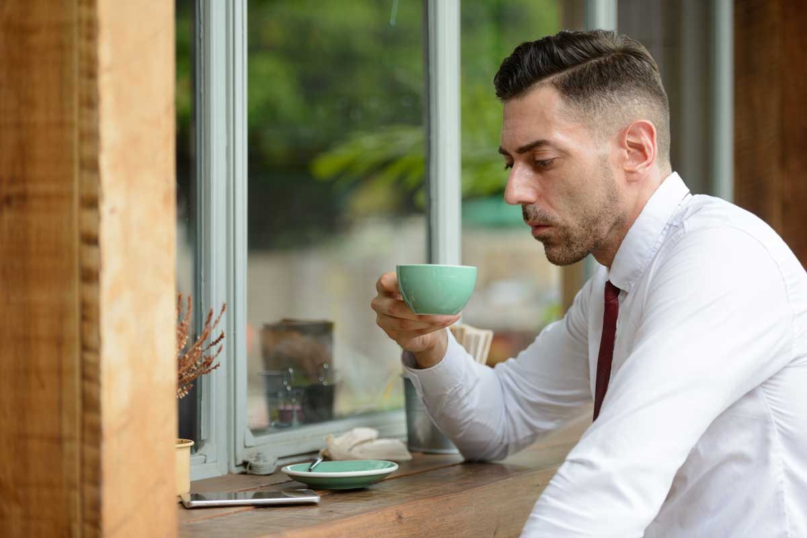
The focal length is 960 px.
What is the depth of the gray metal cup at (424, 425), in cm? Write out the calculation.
Endpoints: (404, 377), (455, 453)
Real size ≈ 18.3 cm
Size in pixels = √((455 - 404)² + (453 - 377)²) = 92 px
Distance = focal length · real size / size in pixels = 960 · 18.3 / 92 = 191.0 cm
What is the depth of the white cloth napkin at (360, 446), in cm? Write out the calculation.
Endpoints: (319, 452), (411, 454)
Real size ≈ 17.0 cm
Size in pixels = √((411 - 319)² + (454 - 452)²) = 92 px
Distance = focal length · real size / size in pixels = 960 · 17.0 / 92 = 177.4 cm
